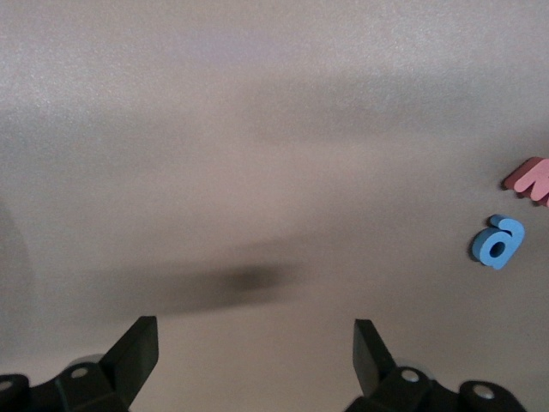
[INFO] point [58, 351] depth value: 0.21 m.
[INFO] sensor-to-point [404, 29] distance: 0.17 m.
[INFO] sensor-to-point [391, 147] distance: 0.19 m.
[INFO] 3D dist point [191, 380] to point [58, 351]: 0.09 m.
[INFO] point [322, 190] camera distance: 0.19 m.
